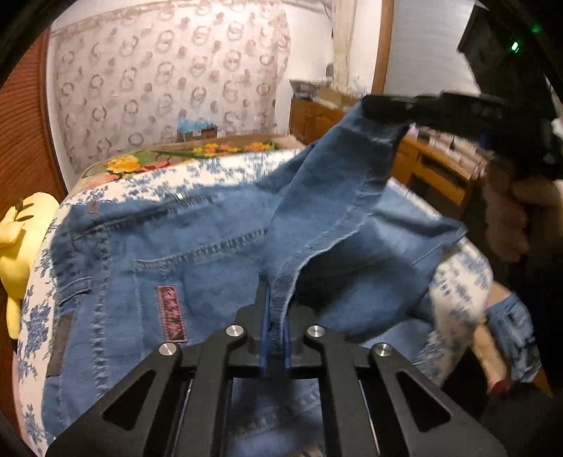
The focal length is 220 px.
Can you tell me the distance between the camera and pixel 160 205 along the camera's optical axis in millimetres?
189

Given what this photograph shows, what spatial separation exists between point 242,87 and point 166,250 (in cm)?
196.8

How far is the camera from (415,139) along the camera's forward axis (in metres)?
1.091

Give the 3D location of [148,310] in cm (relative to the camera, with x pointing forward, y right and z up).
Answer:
(13.1, -9.2, -5.4)

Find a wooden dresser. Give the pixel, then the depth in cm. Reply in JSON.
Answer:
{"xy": [440, 169], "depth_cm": 92.7}

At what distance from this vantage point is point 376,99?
13.6cm

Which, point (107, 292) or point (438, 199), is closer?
point (107, 292)

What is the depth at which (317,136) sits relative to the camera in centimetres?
175.2

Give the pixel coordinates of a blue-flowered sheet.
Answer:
(35, 316)

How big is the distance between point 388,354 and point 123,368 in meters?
0.148

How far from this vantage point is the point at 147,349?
110 millimetres

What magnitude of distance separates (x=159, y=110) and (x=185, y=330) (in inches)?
75.36

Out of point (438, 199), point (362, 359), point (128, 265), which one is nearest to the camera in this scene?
point (362, 359)

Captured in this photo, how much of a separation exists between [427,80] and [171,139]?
7.222 ft

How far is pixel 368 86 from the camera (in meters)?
1.471

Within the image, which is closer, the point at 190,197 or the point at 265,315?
the point at 265,315

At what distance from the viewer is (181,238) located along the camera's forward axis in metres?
0.183

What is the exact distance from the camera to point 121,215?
166 millimetres

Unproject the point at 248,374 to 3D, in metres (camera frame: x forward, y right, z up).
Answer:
(0.064, -0.009, -0.048)
